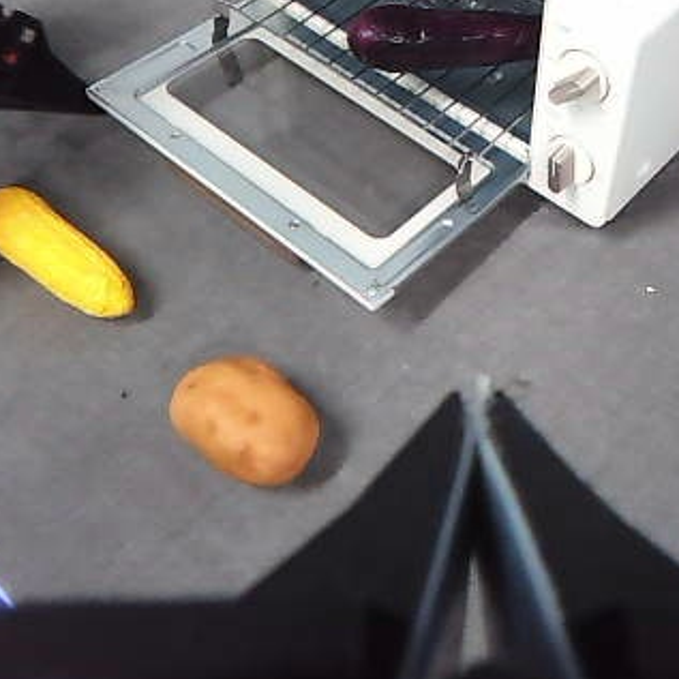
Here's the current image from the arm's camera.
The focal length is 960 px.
Question: Need to know how long the brown potato at column 236, row 408 is before moving on. Give it in m. Just the number.
Answer: 0.088

Question: What would you say the width of the brown potato at column 236, row 408 is? Give it in m. Just the number.
Answer: 0.061

Question: The yellow vegetable at column 18, row 221 and the brown potato at column 236, row 408: which one is nearer to the camera?
Answer: brown potato

Question: Q: distance between the brown potato at column 236, row 408 and the yellow vegetable at column 18, row 221? Give it in m. Just the number.
Answer: 0.223

